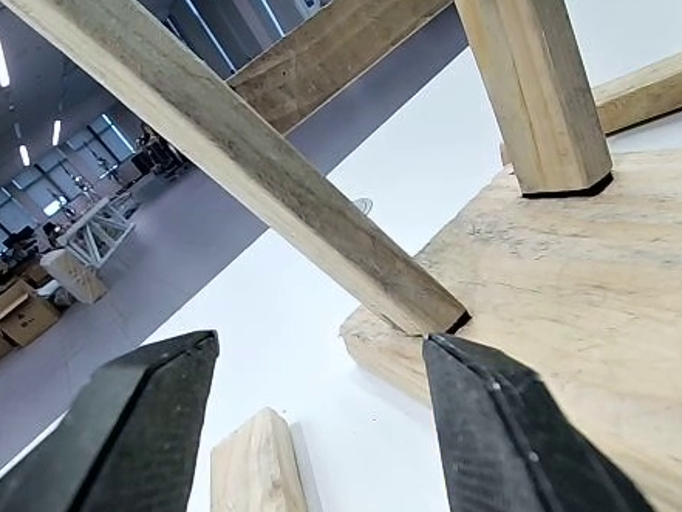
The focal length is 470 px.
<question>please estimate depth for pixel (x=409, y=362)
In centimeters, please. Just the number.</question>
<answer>18.0</answer>
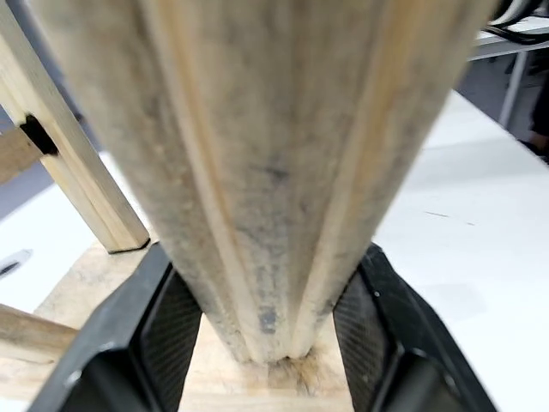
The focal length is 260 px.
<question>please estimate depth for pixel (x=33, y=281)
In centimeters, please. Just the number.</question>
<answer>23.9</answer>
